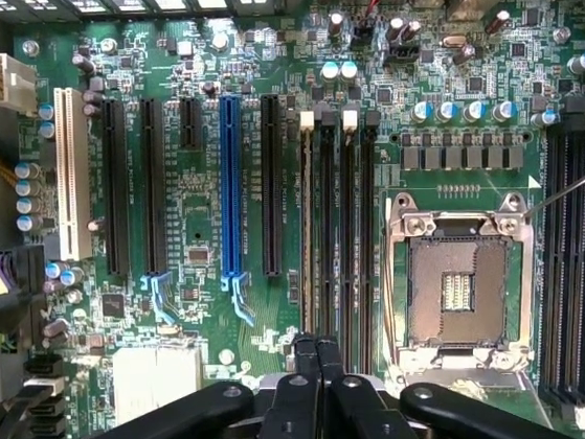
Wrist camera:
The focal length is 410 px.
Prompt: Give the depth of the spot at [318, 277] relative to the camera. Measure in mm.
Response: 214

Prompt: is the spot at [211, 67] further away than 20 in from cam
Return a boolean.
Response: false

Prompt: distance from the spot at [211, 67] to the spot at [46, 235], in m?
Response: 0.125

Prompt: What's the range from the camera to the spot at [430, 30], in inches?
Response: 8.3

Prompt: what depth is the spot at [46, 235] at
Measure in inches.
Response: 8.4

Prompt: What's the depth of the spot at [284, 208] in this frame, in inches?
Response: 8.5

